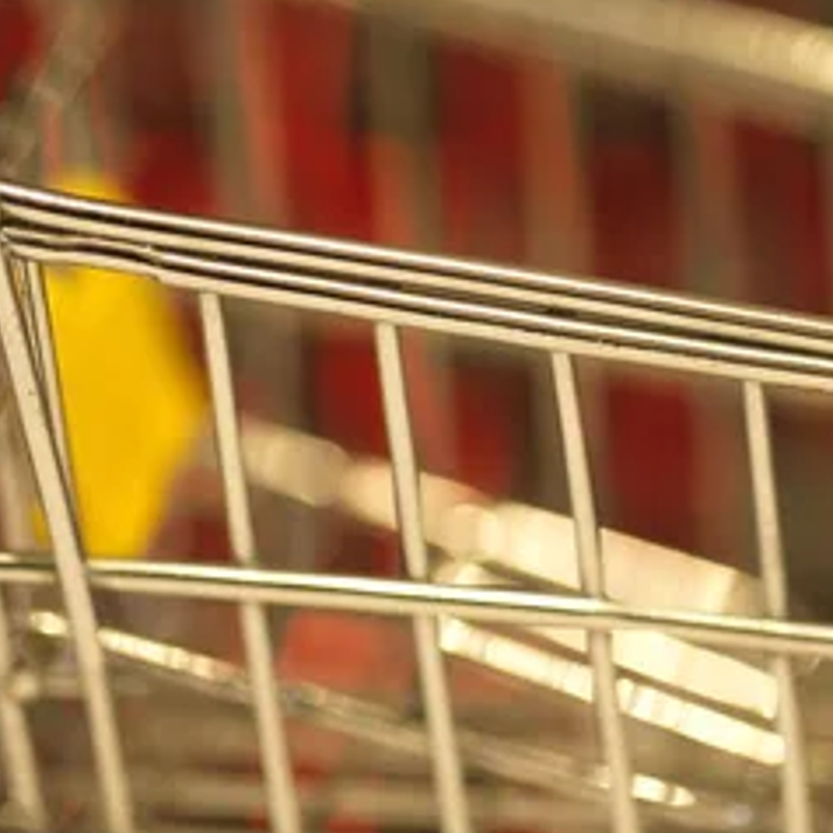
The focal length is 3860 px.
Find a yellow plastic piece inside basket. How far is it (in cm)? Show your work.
Position in the image: (120, 393)
Edges: (99, 176), (138, 554)
Apparent span = sqrt((138 - 99)^2 + (554 - 176)^2) = 380 px
Real span: about 2.8 cm
Depth = focal length * real span / apparent span = 3860 * 2.8 / 380 = 28.4 cm
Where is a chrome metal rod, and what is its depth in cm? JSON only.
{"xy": [642, 617], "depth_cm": 24.0}
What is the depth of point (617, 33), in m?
0.307
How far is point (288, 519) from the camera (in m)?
0.334
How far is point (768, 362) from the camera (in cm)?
23.4
